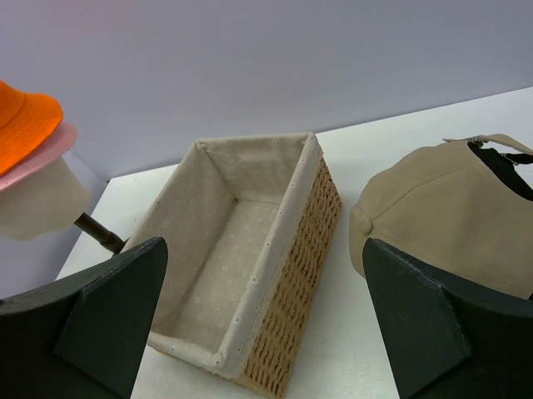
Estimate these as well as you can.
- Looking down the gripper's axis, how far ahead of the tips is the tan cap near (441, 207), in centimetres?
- Close to 8.5 centimetres.
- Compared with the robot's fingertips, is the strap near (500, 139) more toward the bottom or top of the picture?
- The strap near (500, 139) is nearer the top of the picture than the robot's fingertips.
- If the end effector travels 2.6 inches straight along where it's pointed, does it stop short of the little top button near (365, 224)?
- Yep.
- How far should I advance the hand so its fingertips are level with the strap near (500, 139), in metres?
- About 0.154 metres along the axis.
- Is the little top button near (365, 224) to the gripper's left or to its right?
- The little top button near (365, 224)? right.
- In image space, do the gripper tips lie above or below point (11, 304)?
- The gripper tips appear above point (11, 304) in the camera image.
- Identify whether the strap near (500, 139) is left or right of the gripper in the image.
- I'm going with right.
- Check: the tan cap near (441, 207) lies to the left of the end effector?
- Nope.
